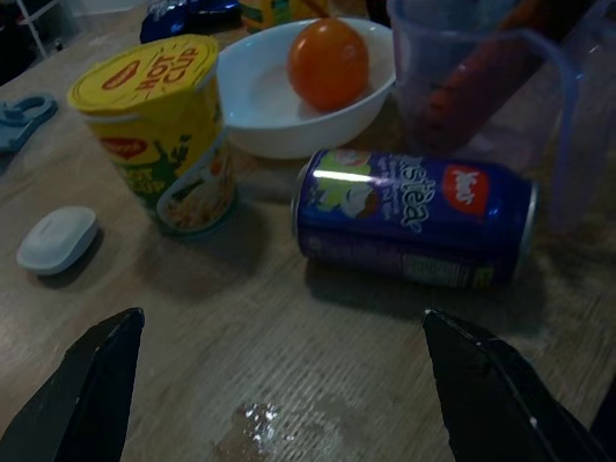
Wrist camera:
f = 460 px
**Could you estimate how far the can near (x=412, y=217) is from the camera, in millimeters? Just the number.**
229

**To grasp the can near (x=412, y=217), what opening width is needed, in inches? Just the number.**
2.5

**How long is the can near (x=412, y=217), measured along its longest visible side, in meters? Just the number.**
0.118

